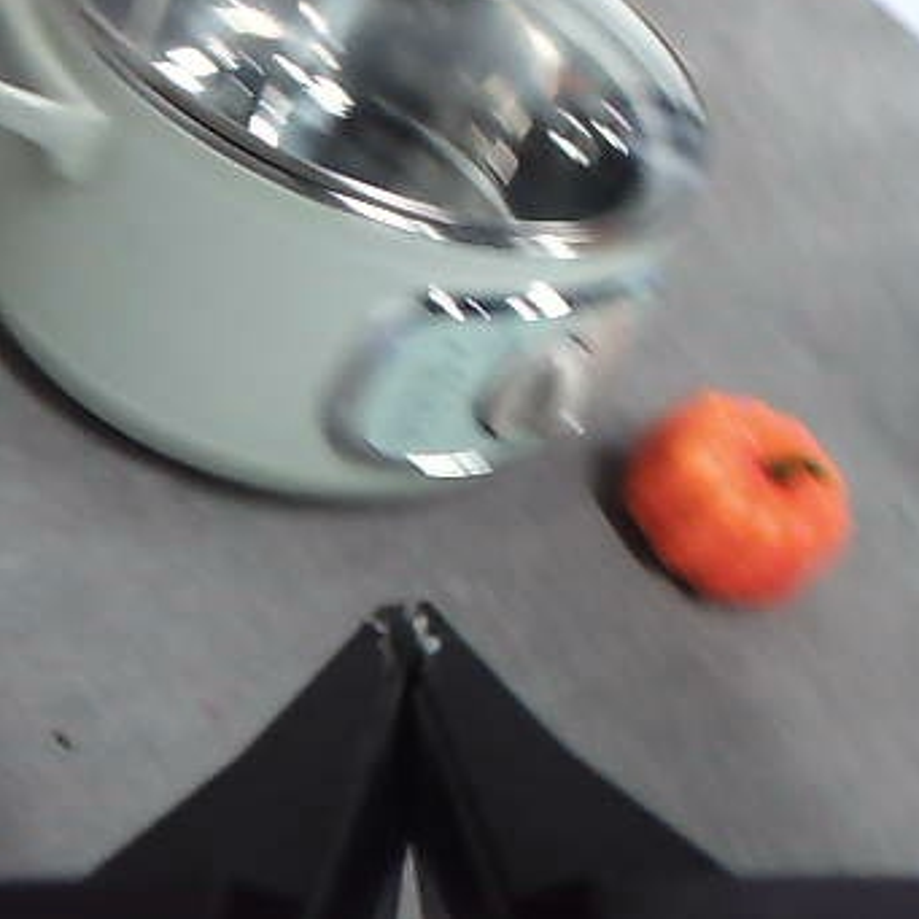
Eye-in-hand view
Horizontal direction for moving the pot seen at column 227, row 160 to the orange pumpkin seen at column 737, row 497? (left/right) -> Right
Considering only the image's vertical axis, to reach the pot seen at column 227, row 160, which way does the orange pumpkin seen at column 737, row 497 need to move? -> Up
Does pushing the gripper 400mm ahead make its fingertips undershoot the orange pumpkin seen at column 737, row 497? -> No
